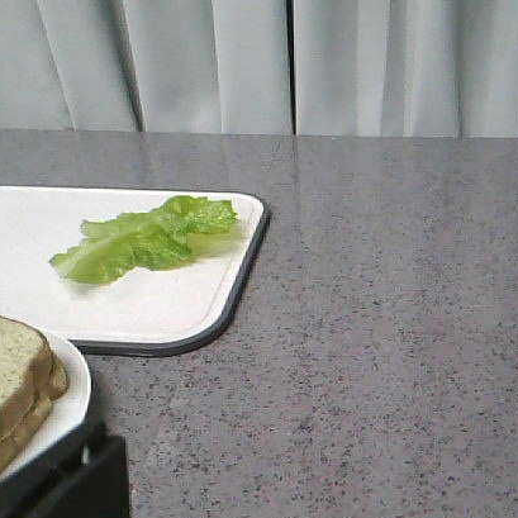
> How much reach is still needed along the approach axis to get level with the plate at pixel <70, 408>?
21.9 centimeters
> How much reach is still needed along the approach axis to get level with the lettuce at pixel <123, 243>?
38.6 centimeters
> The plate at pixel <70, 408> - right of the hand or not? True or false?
false
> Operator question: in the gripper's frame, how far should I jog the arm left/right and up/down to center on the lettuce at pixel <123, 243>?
left 16.3 centimeters, down 7.1 centimeters
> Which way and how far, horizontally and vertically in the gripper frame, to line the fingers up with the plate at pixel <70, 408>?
left 14.9 centimeters, down 12.3 centimeters
